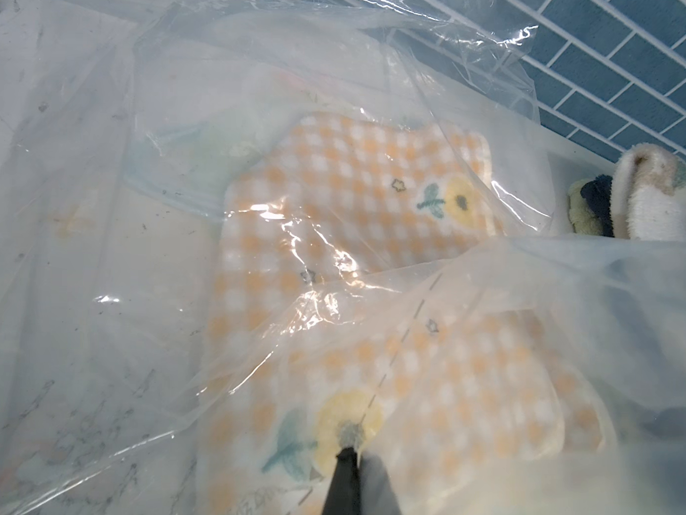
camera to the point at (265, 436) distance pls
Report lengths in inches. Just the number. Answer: 7
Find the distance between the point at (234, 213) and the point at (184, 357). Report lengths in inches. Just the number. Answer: 3
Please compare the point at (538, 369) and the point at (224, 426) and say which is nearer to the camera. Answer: point at (224, 426)
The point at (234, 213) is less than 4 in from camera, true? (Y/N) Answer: N.
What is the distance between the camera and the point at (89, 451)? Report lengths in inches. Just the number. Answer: 7
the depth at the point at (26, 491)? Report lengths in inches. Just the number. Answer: 6
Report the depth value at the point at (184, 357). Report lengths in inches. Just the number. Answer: 8
